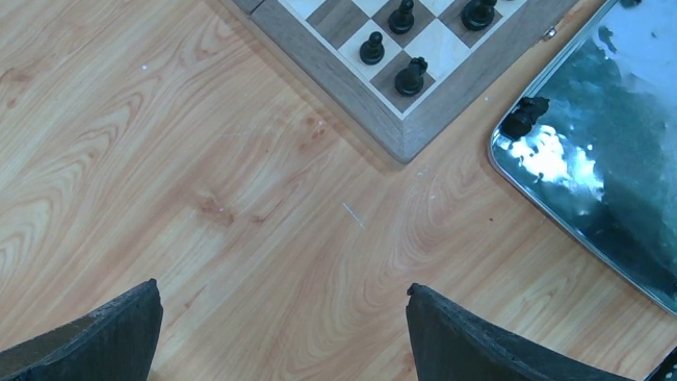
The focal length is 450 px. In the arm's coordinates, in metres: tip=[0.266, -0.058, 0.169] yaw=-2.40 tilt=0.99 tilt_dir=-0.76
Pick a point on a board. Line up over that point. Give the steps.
Board: pixel (314, 22)
Spot straight below the gripper: (307, 289)
Error right in the picture ≈ 0.005 m
Error up in the picture ≈ 0.174 m
Picture right, in the arm's axes = (cos(yaw), sin(yaw)) = (cos(-2.40), sin(-2.40)) = (-0.737, -0.675)
Picture up, in the arm's axes = (-sin(yaw), cos(yaw)) = (0.675, -0.737)
Move = error right · picture right + error up · picture up = 0.005 · (-0.737, -0.675) + 0.174 · (0.675, -0.737) = (0.114, -0.132) m
Target = tip + move = (0.266, -0.058) + (0.114, -0.132) = (0.380, -0.190) m
Distance to move = √(0.114² + (-0.132)²) = 0.174 m
Already lined up (within 0.02 m)? 0.174 ≥ 0.02, so no
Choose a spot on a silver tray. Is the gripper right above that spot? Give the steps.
Silver tray: pixel (615, 163)
Spot straight below the gripper: (307, 289)
Error right in the picture ≈ 0.204 m
Error up in the picture ≈ 0.084 m
Picture right, in the arm's axes = (cos(yaw), sin(yaw)) = (cos(-2.40), sin(-2.40)) = (-0.737, -0.675)
Picture up, in the arm's axes = (-sin(yaw), cos(yaw)) = (0.675, -0.737)
Move = error right · picture right + error up · picture up = 0.204 · (-0.737, -0.675) + 0.084 · (0.675, -0.737) = (-0.094, -0.200) m
Target = tip + move = (0.266, -0.058) + (-0.094, -0.200) = (0.172, -0.258) m
Distance to move = √((-0.094)² + (-0.200)²) = 0.221 m
Lined up (within 0.02 m)? 0.221 ≥ 0.02, so no
